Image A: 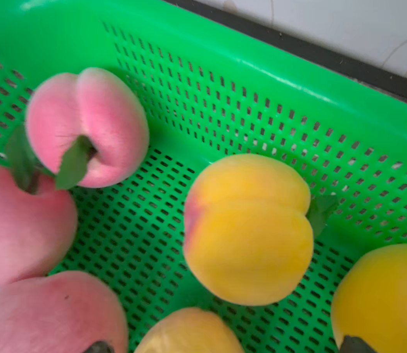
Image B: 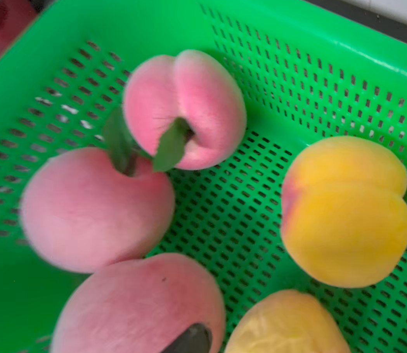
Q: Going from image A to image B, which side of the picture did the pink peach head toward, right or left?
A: right
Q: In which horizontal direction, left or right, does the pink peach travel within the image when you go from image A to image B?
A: right
